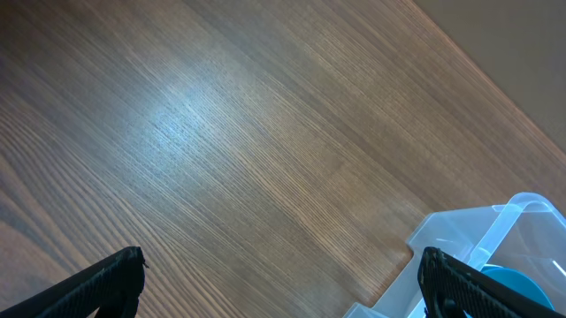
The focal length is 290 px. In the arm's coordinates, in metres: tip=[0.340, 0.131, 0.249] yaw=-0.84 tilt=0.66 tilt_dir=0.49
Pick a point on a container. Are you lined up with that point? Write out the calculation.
Container: pixel (523, 235)
Going straight down, the gripper lands at: (242, 225)
Offset right in the picture ≈ 0.301 m
Offset up in the picture ≈ -0.006 m
Picture right, in the arm's axes = (cos(yaw), sin(yaw)) = (cos(-0.84), sin(-0.84)) = (0.667, -0.745)
Picture up, in the arm's axes = (-sin(yaw), cos(yaw)) = (0.745, 0.667)
Move = offset right × picture right + offset up × picture up = 0.301 × (0.667, -0.745) + (-0.006) × (0.745, 0.667) = (0.196, -0.228) m
Goal = tip + move = (0.340, 0.131) + (0.196, -0.228) = (0.536, -0.097) m
Length of the move = √(0.196² + (-0.228)²) = 0.301 m
Lined up (within 0.02 m)? 0.301 ≥ 0.02, so no
